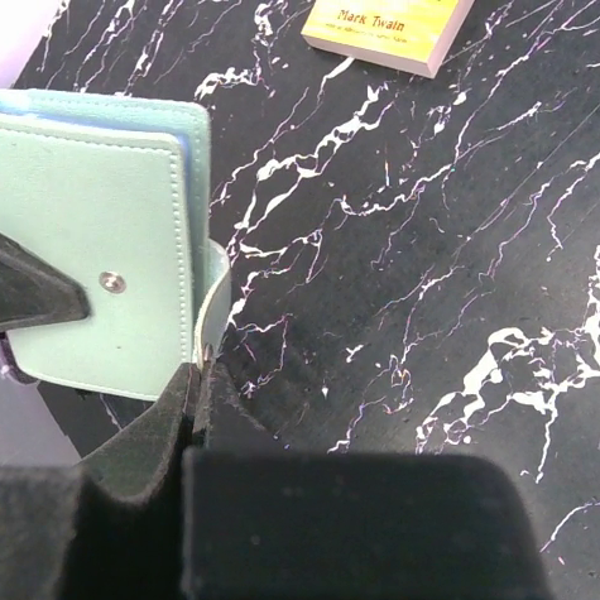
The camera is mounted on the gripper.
Input: Is the card holder at x=81, y=180 more or less of a hazard to an arm working on the left side of the view than to one on the right? Return JSON.
Output: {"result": "more"}
Input: Taking leftward in the camera view as positive, is the sideways position of the orange booklet minus that of the gripper negative or positive? Return JSON.
Output: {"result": "negative"}
